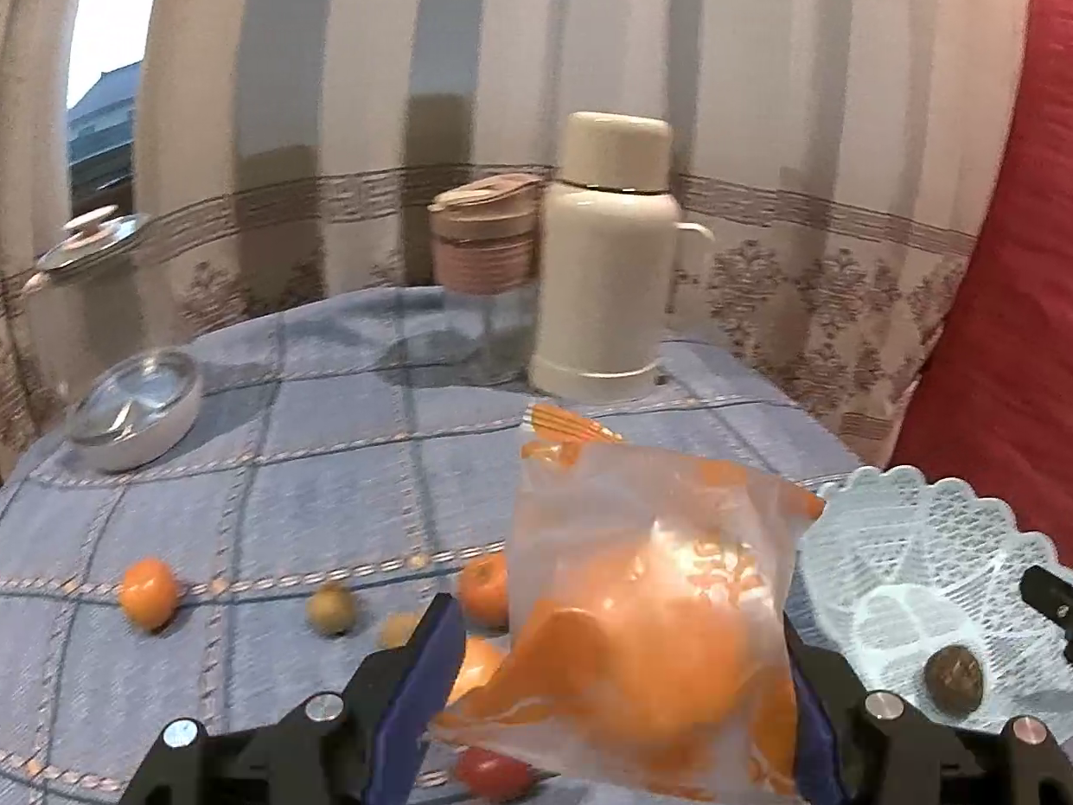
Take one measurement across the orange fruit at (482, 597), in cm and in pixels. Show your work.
True size ≈ 3.5 cm
Opposite edges: (481, 557), (483, 626)
Apparent size = √((483 - 481)² + (626 - 557)²) = 69 px
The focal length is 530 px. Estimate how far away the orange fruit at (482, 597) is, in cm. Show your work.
Depth = focal length × true size / apparent size = 530 × 3.5 / 69 = 26.9 cm
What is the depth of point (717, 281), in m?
0.677
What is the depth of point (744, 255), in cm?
64.5
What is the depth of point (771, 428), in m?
0.456
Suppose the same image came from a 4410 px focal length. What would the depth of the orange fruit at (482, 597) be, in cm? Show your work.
Depth = focal length × true size / apparent size = 4410 × 3.5 / 69 = 223.7 cm
